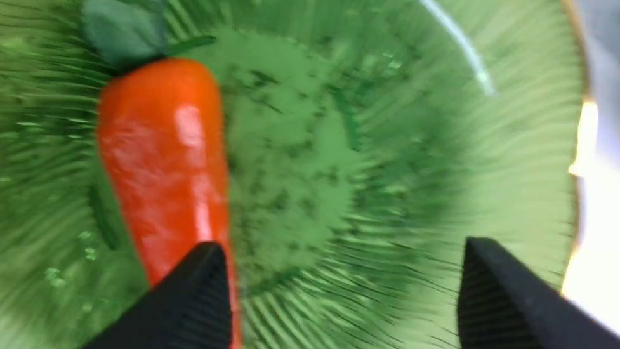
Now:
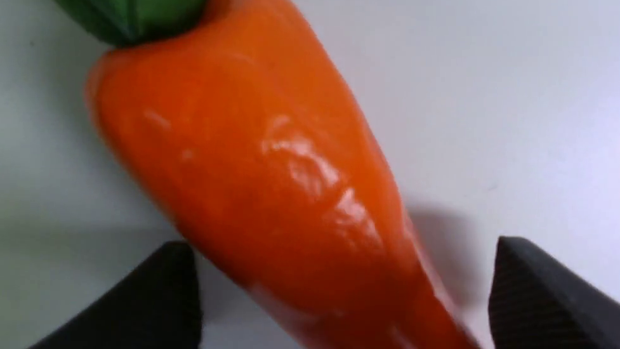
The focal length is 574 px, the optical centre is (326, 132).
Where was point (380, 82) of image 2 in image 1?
out of view
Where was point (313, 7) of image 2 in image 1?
out of view
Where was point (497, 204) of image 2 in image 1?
out of view
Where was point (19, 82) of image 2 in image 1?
out of view
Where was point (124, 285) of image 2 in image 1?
on the gripper
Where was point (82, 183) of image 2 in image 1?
out of view
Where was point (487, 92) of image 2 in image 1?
out of view
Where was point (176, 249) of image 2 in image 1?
on the gripper
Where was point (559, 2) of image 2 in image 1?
out of view
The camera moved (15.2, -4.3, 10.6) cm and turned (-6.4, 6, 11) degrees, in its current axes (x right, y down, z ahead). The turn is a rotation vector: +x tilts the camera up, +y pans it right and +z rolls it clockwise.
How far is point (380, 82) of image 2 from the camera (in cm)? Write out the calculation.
Match in image 1: out of view, so can't triangulate
Depth by eye ~ 12.7 cm
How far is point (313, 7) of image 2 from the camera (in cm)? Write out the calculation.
Match in image 1: out of view, so can't triangulate
Depth by eye ~ 12.5 cm
